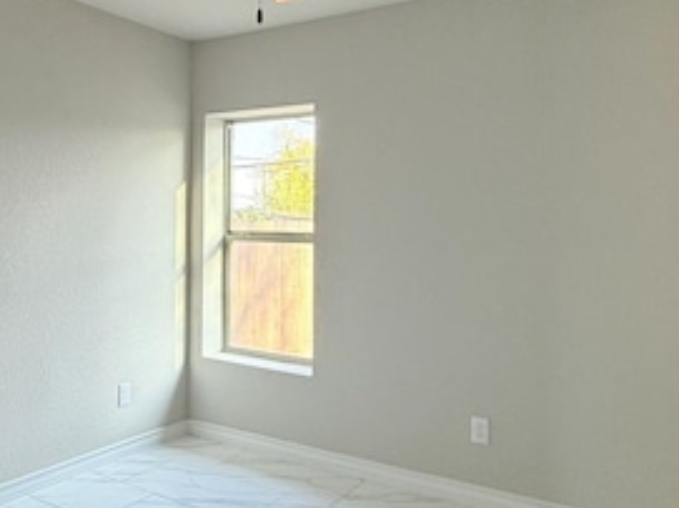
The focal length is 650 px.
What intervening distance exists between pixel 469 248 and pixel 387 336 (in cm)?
64

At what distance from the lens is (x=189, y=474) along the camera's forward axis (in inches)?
134

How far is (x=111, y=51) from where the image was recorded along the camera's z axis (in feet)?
11.2

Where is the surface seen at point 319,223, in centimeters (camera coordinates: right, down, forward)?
(-14, -18, 362)

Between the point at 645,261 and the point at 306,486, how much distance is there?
1885 millimetres

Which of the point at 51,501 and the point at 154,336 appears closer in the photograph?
the point at 51,501

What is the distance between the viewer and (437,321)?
333 cm

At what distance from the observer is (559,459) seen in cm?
308

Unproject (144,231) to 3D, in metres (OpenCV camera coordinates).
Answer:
(-1.17, -0.14, 3.69)

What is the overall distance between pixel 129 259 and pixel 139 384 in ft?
2.41

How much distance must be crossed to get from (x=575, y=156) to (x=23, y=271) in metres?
2.61

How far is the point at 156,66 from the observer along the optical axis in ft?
12.2

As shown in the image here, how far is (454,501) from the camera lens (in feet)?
10.8

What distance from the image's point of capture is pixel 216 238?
4121 mm

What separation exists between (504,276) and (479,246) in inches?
7.0

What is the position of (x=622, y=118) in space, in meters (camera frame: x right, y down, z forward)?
(1.17, -0.59, 2.88)

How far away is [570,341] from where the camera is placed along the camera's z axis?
303 centimetres

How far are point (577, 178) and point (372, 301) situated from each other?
3.83 ft

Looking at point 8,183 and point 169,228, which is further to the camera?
point 169,228

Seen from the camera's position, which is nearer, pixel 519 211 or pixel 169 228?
pixel 519 211

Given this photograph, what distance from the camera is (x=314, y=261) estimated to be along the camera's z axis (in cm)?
366
